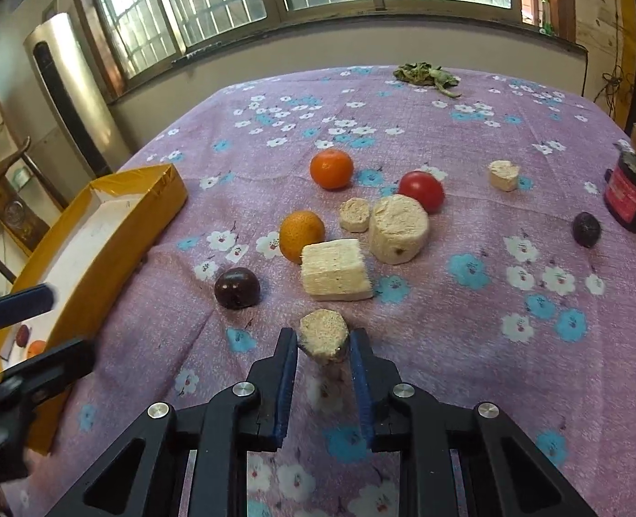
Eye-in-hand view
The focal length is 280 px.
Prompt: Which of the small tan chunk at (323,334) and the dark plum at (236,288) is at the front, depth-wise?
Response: small tan chunk

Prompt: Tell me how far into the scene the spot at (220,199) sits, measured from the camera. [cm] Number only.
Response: 25.0

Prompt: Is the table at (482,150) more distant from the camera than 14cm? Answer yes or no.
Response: Yes.

